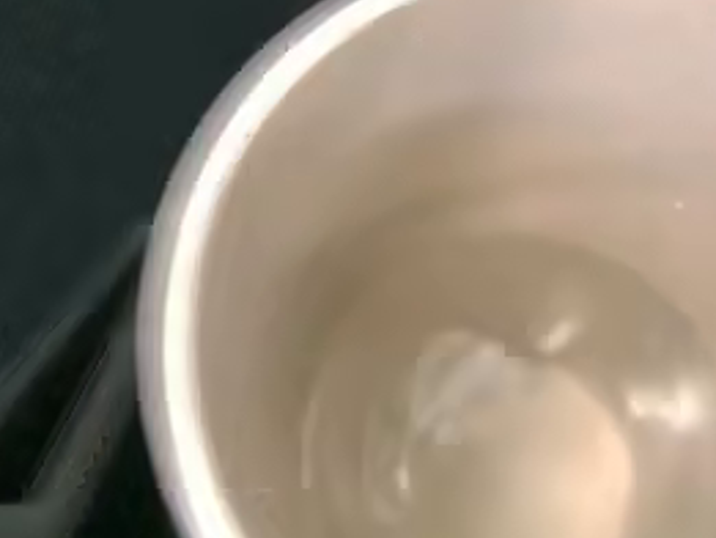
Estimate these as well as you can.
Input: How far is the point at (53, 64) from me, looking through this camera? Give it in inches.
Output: 8.0 inches
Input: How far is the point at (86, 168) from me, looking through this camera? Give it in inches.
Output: 7.6 inches
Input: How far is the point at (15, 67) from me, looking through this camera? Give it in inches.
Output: 8.0 inches
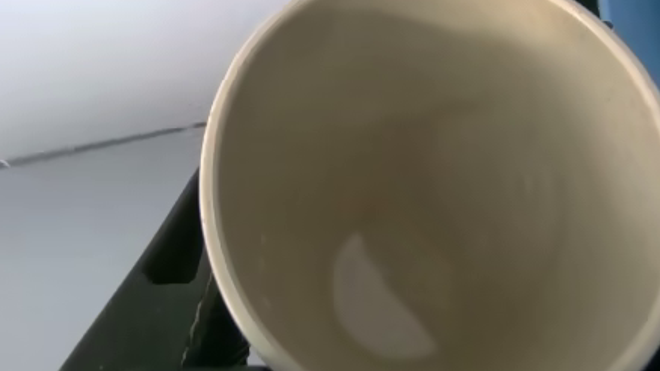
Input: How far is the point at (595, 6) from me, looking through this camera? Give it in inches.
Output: 8.6 inches
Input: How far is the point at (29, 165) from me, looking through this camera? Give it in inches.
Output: 15.0 inches
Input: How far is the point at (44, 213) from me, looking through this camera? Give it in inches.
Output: 14.3 inches
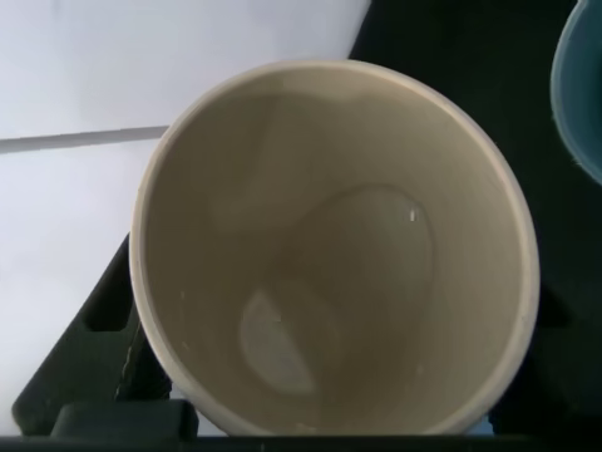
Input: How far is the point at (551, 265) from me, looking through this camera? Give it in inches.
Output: 8.6 inches
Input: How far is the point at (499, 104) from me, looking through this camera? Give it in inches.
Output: 8.5 inches
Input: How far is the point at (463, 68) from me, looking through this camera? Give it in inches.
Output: 8.8 inches
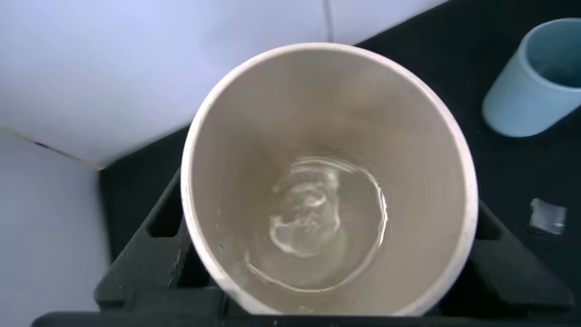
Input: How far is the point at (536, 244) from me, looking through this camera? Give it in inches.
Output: 10.9 inches
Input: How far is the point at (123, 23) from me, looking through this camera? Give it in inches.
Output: 11.2 inches
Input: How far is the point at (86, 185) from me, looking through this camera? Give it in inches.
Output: 16.4 inches
